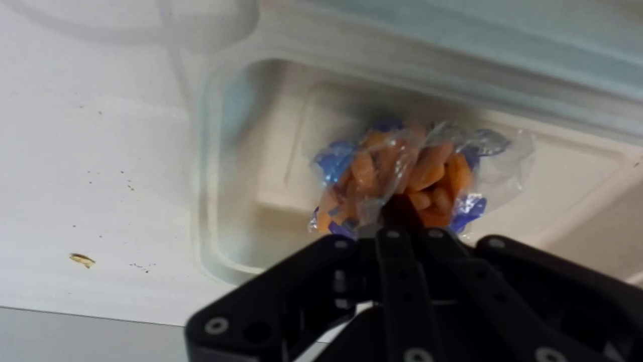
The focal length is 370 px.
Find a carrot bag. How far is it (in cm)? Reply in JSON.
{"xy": [458, 169], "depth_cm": 17.1}
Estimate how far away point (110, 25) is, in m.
0.145
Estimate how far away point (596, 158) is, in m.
0.183
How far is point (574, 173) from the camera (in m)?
0.192
